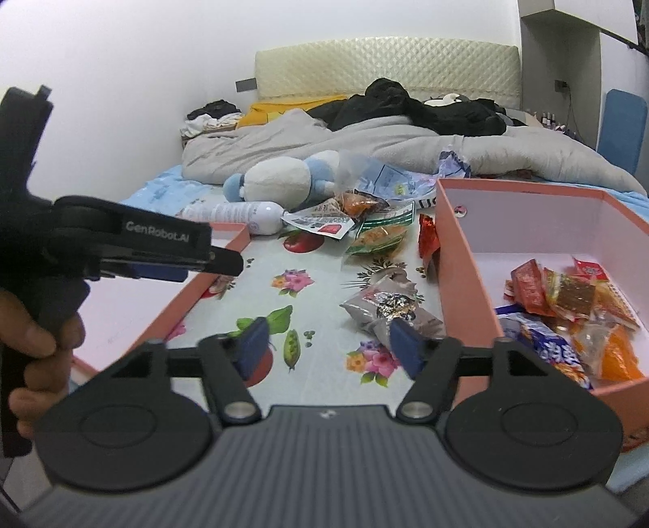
Range to pixel (333,279) (millimeters)?
415 mm

How far back from the lens is pixel (173,142) (millimeters)?
1754 mm

Taking 380 mm as the threshold, is pixel (469,298) beyond it from the camera? Yes or no?
No

What is the distance between pixel (173,142) and pixel (293,57), measured point to point (millimeters)?
1003 mm

What's the camera's distance to pixel (572,133) (millimeters)?
1425 mm

Depth of pixel (153,356) from the viewer (millimeters)?
72 mm

How far away does pixel (382,300) sit from the point where this was shot (millimeters)?
328 mm

